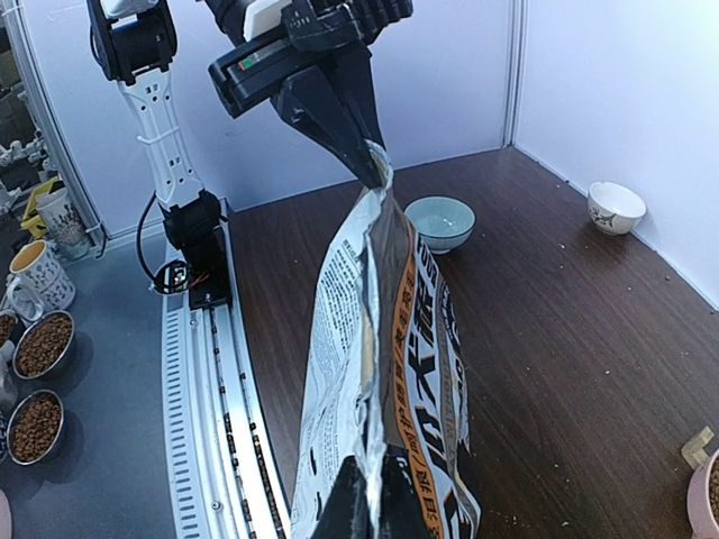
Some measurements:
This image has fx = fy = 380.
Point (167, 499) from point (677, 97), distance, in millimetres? 933 mm
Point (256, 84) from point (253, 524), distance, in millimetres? 387 mm
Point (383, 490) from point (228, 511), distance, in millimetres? 358 mm
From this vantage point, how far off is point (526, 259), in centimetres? 57.7 cm
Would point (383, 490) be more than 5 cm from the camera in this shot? Yep
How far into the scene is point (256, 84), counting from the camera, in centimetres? 16.3 cm
